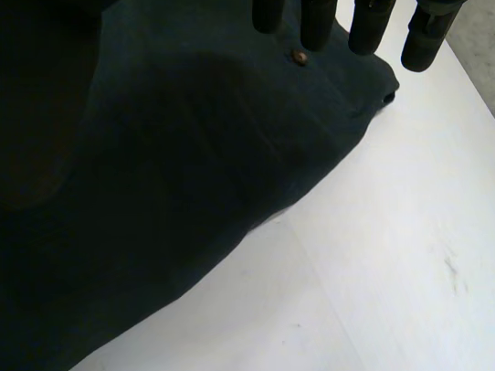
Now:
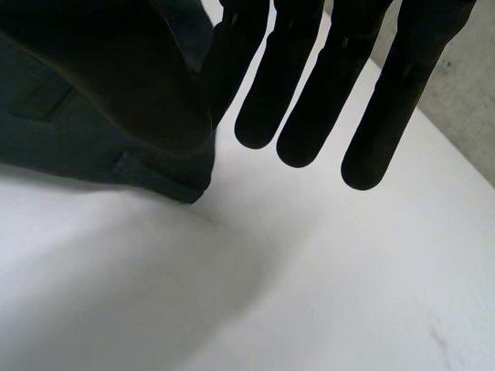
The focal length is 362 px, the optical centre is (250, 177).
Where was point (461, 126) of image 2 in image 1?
out of view
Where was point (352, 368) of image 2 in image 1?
[381, 268]
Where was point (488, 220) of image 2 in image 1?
out of view
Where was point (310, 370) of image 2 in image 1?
[351, 261]
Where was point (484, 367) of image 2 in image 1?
[483, 299]
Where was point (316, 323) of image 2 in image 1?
[359, 228]
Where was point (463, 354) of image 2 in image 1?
[468, 284]
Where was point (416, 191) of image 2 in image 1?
[454, 148]
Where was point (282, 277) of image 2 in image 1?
[337, 187]
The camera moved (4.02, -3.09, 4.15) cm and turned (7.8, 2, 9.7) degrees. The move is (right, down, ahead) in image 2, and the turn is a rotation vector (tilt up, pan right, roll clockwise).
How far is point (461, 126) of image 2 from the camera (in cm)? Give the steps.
Same point in image 1: out of view, so can't triangulate
Estimated depth ≈ 57.9 cm
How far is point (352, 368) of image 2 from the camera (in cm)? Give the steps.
Same point in image 1: (381, 268)
Lens distortion: small
Corrected for the turn = (381, 268) rotated by (-7.8, -2, -9.7) degrees = (390, 297)
Disparity in y = 297 − 368 = -71 px
Pixels from centre = 297 − 177 = 120 px
Depth = (focal length × move down − pixels from centre × move ahead) ÷ disparity = (362 × (-3.09) − 120 × 4.15) ÷ (-71) = (-1118.58 − 498) ÷ (-71) = -1616.58 ÷ (-71) = 22.8 cm
